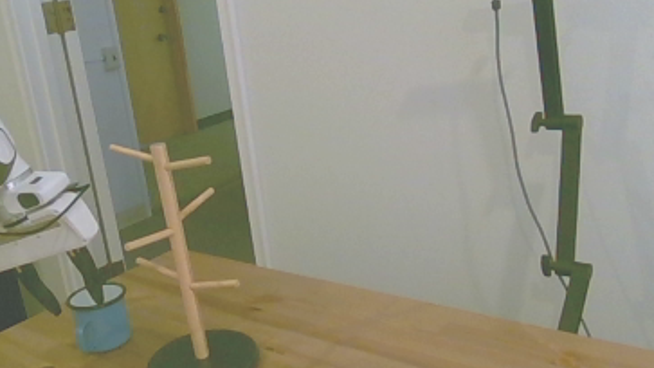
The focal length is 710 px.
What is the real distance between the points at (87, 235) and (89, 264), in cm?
6.8
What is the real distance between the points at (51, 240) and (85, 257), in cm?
5.5
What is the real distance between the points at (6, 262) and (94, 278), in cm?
13.6
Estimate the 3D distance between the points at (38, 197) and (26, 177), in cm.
5.1
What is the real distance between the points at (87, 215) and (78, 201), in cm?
2.4
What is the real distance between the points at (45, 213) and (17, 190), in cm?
5.0
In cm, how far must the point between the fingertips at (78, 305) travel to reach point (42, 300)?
5.6
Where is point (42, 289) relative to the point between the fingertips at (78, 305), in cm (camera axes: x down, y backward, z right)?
-2.5, 0.0, -5.4
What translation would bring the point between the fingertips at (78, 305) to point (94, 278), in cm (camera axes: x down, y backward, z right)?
-4.6, 3.0, 3.3
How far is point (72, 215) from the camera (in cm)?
98.2
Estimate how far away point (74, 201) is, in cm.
99.7
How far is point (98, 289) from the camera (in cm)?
105.3
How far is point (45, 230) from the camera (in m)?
1.006
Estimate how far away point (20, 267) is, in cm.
106.3
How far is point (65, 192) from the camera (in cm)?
100.7
